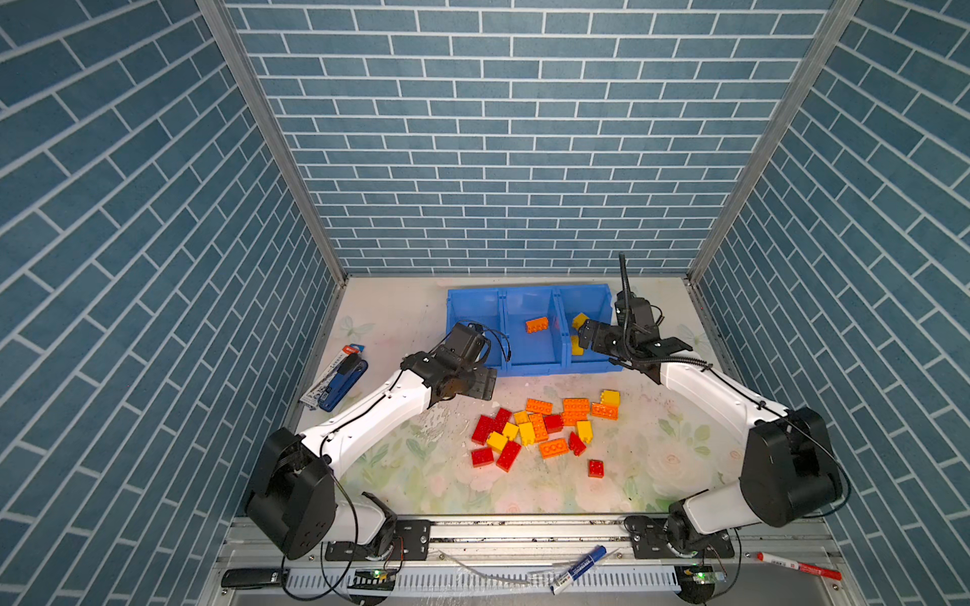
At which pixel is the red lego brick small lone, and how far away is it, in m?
(595, 468), 0.836 m
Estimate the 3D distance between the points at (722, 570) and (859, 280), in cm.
60.8
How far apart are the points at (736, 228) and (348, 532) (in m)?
1.195
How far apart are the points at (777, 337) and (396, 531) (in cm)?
97.7
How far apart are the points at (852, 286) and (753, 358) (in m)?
0.337
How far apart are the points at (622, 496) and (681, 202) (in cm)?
80.3
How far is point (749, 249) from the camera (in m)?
1.016
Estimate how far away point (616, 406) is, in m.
0.941
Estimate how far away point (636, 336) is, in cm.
68.8
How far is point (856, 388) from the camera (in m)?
0.709
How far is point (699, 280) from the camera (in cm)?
127.3
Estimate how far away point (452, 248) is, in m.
1.201
